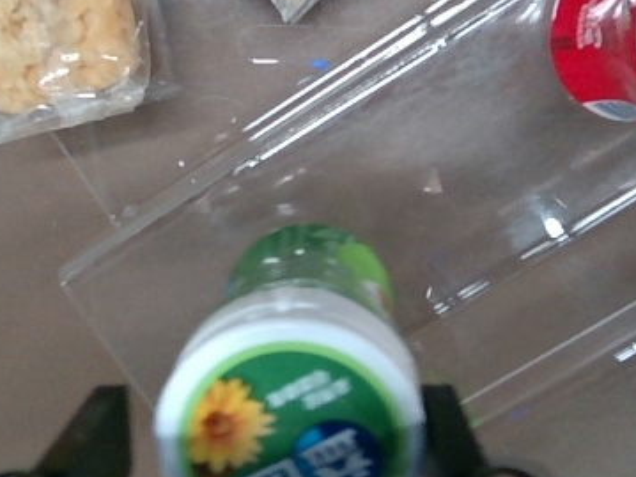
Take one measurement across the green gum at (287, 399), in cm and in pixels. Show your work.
Physical size: about 5.4 cm
Edge pixels: (159, 442), (411, 358)
Apparent size = sqrt((411 - 159)^2 + (442 - 358)^2) = 266 px
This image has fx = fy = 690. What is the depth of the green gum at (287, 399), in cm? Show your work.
Distance = focal length * physical size / apparent size = 690 * 5.4 / 266 = 14.0 cm
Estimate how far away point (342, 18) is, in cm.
28.6
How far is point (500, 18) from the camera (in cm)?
27.8
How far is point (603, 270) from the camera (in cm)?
29.7
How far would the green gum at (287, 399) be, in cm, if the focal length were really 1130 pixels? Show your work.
Distance = focal length * physical size / apparent size = 1130 * 5.4 / 266 = 22.9 cm
